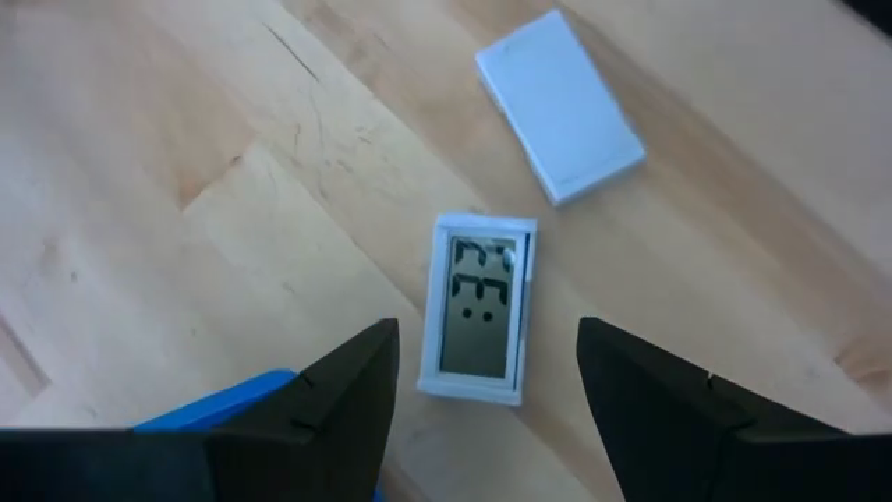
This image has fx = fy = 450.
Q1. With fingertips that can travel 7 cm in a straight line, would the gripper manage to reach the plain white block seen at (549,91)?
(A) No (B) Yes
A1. A

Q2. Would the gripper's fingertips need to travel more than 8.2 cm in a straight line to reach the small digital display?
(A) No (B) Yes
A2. A

